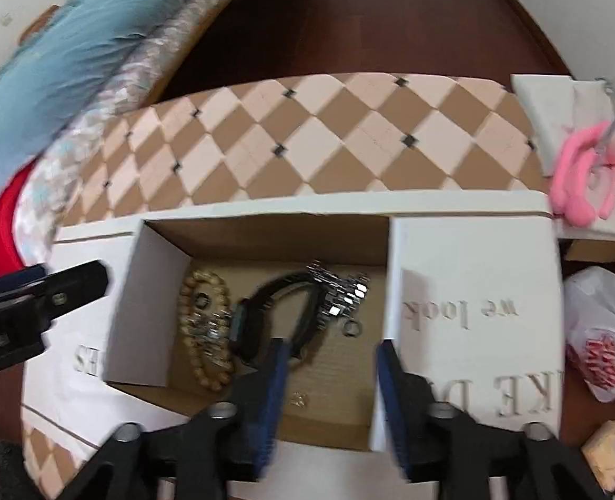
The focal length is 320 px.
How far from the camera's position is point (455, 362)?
0.194 metres

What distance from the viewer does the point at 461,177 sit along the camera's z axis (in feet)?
0.806

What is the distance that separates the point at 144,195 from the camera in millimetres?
330

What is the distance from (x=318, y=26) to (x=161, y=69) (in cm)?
92.3

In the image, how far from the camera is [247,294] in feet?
0.818

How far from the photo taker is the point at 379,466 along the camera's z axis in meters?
0.179

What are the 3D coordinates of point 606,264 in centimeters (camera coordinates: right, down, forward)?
(67.6, 2.2, 50.3)

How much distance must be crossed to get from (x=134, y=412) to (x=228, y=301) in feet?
0.464

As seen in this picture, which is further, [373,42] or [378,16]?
[378,16]

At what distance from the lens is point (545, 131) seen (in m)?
0.504

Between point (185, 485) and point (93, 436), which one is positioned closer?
point (185, 485)

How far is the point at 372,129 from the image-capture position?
286mm

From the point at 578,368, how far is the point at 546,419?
0.455 metres

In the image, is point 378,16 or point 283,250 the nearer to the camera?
point 283,250

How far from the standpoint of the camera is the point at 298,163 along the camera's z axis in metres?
0.290

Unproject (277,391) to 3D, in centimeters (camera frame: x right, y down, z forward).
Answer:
(-1.0, 4.3, 9.2)

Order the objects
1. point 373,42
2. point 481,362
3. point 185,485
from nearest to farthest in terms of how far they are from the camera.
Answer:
point 185,485, point 481,362, point 373,42

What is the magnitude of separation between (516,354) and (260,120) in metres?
0.321

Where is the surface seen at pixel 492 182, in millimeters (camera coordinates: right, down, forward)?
(154, -59, 237)

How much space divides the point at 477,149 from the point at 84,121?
0.593 metres

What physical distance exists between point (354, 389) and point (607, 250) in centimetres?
63.2

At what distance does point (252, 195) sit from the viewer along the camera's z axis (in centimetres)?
28.8

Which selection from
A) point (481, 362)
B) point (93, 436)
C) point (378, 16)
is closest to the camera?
point (481, 362)
